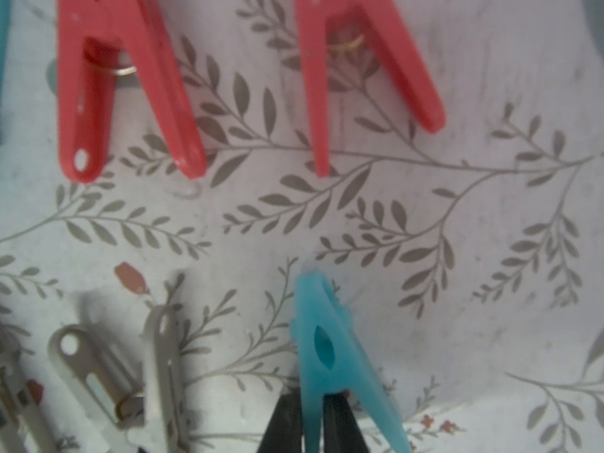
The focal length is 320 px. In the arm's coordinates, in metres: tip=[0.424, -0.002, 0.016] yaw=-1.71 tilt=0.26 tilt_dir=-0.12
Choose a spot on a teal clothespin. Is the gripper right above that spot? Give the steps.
Teal clothespin: pixel (324, 350)
Going straight down, the gripper lands at: (313, 415)
Gap right in the image ≈ 0.003 m
Gap up in the image ≈ 0.025 m
Image right, in the arm's axes = (cos(yaw), sin(yaw)) = (cos(-1.71), sin(-1.71)) = (-0.139, -0.990)
Image up, in the arm's axes = (-sin(yaw), cos(yaw)) = (0.990, -0.139)
Move = gap right × image right + gap up × image up = 0.003 × (-0.139, -0.990) + 0.025 × (0.990, -0.139) = (0.024, -0.006) m
Target = tip + move = (0.424, -0.002) + (0.024, -0.006) = (0.448, -0.008) m
Length of the move = √(0.024² + (-0.006)²) = 0.025 m
Lined up (within 0.02 m)? 0.025 ≥ 0.02, so no
